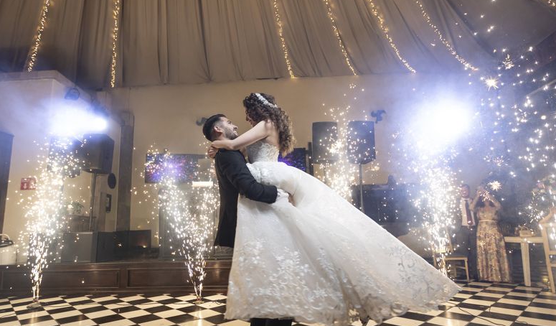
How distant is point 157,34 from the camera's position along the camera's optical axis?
4934 mm

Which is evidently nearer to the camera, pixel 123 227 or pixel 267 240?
pixel 267 240

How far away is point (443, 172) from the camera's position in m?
6.01

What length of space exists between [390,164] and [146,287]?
4.54 metres

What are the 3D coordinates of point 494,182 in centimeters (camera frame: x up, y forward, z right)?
(-33, 580, 361)

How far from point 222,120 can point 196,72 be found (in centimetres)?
478

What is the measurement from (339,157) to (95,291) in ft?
14.2

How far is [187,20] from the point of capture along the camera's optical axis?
4767 millimetres

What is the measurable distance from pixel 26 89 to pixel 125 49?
1564 mm

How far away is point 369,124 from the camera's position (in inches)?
210

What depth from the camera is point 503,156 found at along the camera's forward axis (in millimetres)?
5740

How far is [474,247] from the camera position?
5290 mm

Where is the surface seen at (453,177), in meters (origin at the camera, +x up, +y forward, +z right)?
(-0.24, 6.00, 3.06)

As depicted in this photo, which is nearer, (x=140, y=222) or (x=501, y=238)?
(x=501, y=238)

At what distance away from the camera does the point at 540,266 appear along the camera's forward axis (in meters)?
5.52

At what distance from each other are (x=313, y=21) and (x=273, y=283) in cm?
443

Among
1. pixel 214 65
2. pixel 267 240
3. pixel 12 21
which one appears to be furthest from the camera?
pixel 214 65

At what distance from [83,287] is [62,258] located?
1.60 feet

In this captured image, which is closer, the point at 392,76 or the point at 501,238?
the point at 501,238

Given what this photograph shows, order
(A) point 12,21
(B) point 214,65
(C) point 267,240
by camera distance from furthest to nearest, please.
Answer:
(B) point 214,65 > (A) point 12,21 > (C) point 267,240

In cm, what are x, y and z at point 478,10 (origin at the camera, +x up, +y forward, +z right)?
(188, 419, 245)

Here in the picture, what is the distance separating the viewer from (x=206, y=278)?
13.5 ft

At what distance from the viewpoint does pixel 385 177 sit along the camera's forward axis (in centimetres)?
613
